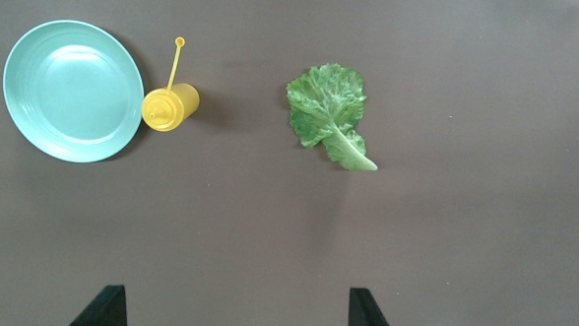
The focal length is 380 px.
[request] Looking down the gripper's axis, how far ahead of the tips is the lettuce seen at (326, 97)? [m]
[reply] 0.396
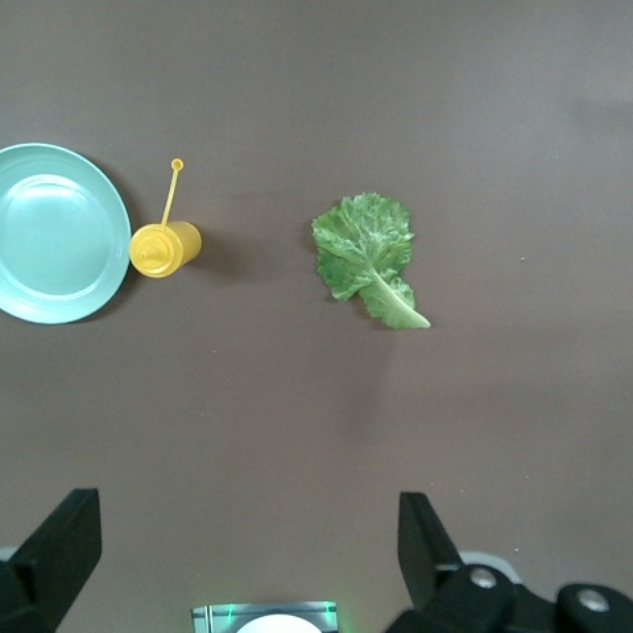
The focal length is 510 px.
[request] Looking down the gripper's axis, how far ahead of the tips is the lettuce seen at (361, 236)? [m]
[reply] 0.426
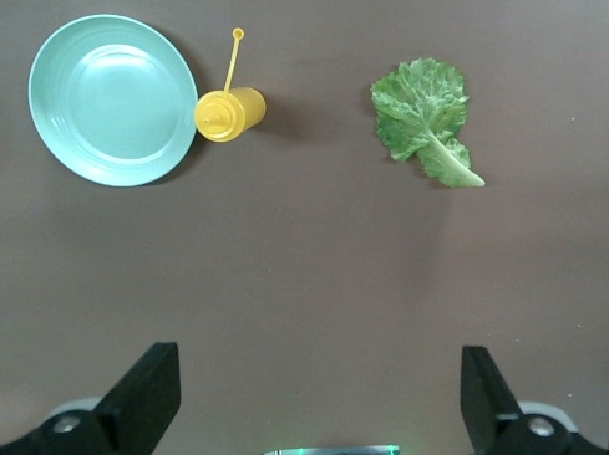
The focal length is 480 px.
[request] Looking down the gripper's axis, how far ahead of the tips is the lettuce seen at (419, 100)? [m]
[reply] 0.419
